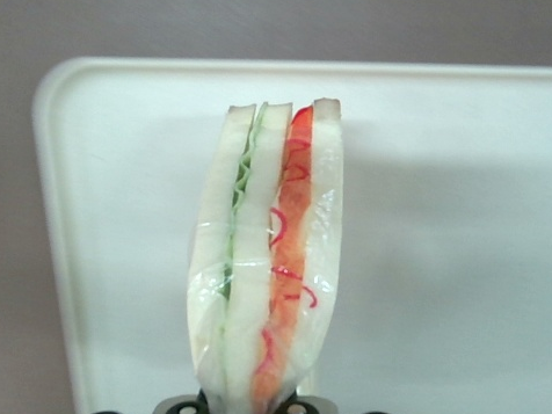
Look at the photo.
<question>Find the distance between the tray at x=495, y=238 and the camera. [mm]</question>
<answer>250 mm</answer>
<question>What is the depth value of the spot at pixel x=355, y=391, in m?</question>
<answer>0.282 m</answer>
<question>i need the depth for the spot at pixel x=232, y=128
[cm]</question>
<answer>18.4 cm</answer>
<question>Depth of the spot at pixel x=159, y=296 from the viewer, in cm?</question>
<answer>27.7 cm</answer>
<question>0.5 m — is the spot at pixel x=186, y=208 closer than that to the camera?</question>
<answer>yes</answer>
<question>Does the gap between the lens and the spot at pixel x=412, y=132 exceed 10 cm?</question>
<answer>yes</answer>
